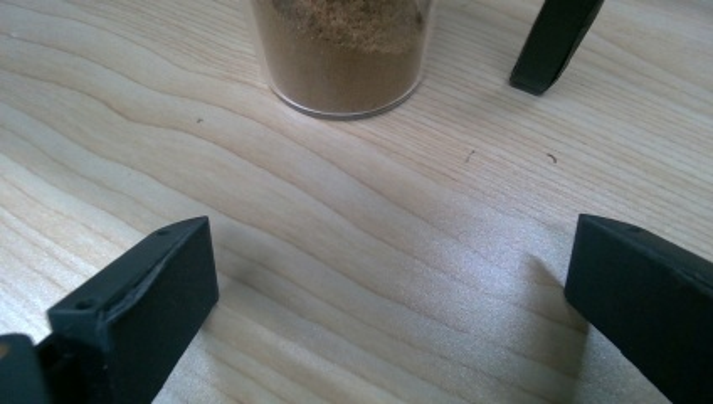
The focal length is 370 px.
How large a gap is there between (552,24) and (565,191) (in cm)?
5.2

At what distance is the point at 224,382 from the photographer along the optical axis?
91mm

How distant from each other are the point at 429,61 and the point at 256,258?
0.330 feet

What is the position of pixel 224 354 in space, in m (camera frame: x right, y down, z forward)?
(-0.034, 0.039, 0.094)

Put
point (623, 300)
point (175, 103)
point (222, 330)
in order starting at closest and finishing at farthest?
point (623, 300), point (222, 330), point (175, 103)

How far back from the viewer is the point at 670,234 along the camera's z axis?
110 millimetres

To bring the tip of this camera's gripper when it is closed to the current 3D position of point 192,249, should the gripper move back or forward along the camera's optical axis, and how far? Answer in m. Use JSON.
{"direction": "back", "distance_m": 0.038}

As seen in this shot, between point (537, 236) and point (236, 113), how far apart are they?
0.109 m

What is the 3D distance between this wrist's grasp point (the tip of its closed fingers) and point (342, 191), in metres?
0.017

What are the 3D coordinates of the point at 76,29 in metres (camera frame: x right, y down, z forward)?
(-0.118, -0.073, 0.154)

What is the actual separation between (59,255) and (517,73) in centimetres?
16.1

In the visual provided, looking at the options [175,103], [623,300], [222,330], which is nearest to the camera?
[623,300]

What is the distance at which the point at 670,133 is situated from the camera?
0.422 feet

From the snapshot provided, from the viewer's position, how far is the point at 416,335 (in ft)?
0.316

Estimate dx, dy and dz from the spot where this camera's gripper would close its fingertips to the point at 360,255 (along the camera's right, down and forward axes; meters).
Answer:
(-0.007, 0.009, -0.006)

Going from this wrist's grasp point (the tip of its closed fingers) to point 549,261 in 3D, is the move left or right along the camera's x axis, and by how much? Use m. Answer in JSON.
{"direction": "right", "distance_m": 0.047}

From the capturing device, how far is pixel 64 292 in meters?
0.101

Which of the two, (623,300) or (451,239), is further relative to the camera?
(451,239)

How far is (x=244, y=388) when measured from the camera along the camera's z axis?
0.090 meters

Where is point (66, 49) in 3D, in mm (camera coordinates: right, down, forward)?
(-118, -62, 148)

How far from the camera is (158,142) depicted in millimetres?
126

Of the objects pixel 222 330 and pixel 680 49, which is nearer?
pixel 222 330

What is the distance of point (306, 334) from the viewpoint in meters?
0.096

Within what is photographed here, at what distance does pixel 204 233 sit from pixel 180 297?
15 mm

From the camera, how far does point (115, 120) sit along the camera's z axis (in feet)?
0.429

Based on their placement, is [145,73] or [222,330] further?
[145,73]

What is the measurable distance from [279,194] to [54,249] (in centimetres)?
6.8
